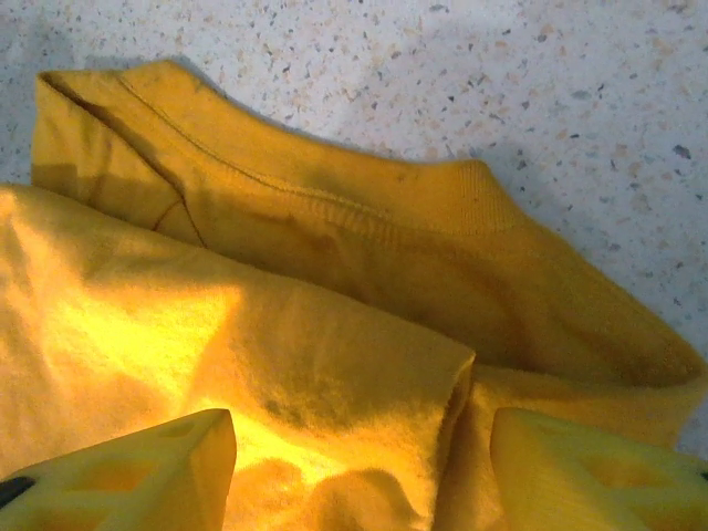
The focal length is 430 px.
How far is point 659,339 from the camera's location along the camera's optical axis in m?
0.101

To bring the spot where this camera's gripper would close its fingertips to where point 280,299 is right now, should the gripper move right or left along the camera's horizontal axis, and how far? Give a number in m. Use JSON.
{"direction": "left", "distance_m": 0.021}

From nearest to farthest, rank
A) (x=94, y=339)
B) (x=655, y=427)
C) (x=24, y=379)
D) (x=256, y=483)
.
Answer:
(x=655, y=427)
(x=256, y=483)
(x=94, y=339)
(x=24, y=379)

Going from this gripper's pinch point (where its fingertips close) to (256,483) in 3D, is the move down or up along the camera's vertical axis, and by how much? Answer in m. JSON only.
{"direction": "down", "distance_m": 0.023}

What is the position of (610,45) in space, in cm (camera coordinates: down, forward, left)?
(-6.0, 11.5, -6.8)

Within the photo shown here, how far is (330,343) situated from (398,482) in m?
0.036

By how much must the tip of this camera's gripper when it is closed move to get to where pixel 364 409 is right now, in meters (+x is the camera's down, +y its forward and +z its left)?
(-0.003, 0.005, -0.001)

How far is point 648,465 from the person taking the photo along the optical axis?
0.216 ft

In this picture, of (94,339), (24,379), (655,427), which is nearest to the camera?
(655,427)

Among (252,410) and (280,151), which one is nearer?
(252,410)

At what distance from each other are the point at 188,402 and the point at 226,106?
10.6 cm

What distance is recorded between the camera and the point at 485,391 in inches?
3.96

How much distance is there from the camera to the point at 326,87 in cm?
14.8

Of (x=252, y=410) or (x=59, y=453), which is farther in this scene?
(x=59, y=453)

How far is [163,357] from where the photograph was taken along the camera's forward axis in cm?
12.6

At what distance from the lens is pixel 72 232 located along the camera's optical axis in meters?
0.145

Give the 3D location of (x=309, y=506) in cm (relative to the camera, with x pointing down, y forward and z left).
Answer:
(6.2, 11.3, 1.2)

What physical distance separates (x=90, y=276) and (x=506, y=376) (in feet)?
0.407

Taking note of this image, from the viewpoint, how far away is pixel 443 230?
0.123 metres

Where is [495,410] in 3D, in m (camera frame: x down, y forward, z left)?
(0.032, 0.097, -0.031)

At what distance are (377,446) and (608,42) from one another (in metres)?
0.120

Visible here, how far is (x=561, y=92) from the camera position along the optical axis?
119 mm

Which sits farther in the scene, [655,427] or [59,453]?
[59,453]

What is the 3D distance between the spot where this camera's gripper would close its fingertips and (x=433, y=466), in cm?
1.8

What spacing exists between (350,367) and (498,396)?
35 millimetres

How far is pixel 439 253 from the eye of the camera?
0.124 metres

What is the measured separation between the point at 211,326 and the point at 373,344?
0.150 feet
